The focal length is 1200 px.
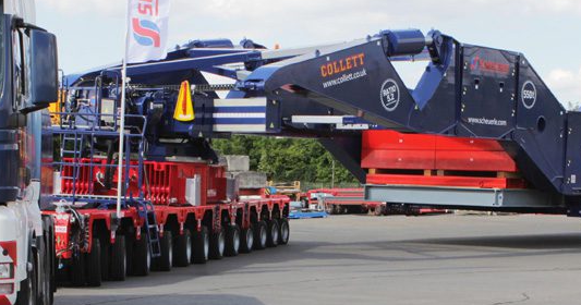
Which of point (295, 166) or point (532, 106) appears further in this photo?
point (295, 166)

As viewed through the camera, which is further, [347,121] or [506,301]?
[347,121]

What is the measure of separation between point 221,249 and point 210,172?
5.77ft

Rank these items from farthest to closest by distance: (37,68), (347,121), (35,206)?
(347,121)
(35,206)
(37,68)

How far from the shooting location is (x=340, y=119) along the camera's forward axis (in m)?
24.5

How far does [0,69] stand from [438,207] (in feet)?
57.7

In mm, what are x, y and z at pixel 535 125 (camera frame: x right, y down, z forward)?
(5319, -579, 25851)

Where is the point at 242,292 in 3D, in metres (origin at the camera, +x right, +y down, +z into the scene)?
(-0.66, 1.93, 16.54)

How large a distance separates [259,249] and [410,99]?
5664 millimetres

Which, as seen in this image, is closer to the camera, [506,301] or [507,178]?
[506,301]

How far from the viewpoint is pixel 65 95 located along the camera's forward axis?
801 inches

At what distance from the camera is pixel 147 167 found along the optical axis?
21.0 metres

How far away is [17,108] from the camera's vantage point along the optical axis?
9433 mm

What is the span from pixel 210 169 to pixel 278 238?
5.28 meters

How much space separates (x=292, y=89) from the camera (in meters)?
20.6

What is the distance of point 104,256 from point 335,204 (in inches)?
1291

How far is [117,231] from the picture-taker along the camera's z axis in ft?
60.3

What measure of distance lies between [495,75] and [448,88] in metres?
1.65

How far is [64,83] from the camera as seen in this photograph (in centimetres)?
2147

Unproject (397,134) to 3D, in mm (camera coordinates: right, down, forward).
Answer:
(2325, -391, 26019)

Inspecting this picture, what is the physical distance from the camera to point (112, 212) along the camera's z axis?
18045 mm

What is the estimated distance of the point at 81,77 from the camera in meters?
21.3

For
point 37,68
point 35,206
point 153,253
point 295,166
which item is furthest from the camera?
point 295,166
